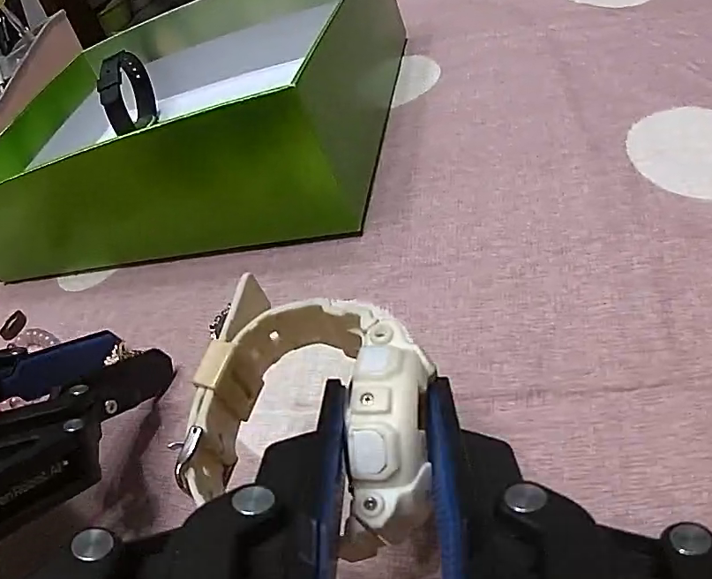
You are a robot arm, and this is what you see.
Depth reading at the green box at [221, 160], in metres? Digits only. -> 0.211
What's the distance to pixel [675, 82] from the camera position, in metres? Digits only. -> 0.233
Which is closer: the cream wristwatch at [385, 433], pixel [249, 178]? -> cream wristwatch at [385, 433]
